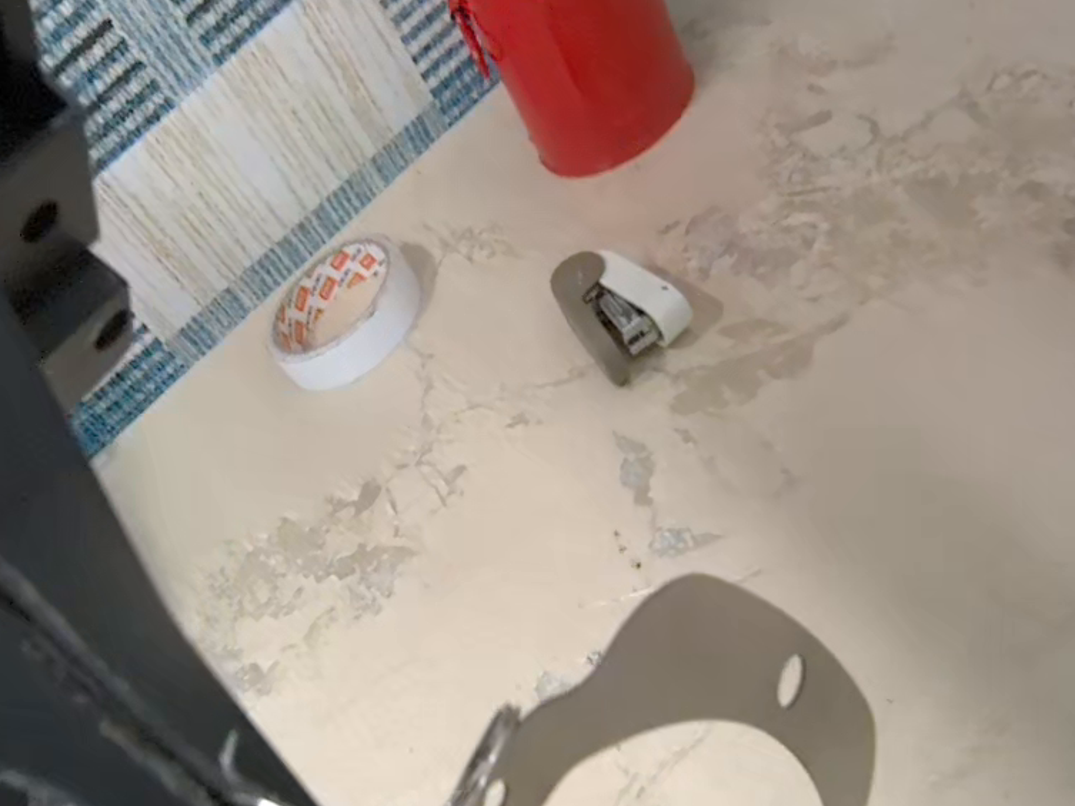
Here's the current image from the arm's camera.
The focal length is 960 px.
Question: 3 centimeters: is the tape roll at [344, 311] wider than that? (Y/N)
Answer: Y

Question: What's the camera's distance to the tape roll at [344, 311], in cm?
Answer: 53 centimeters

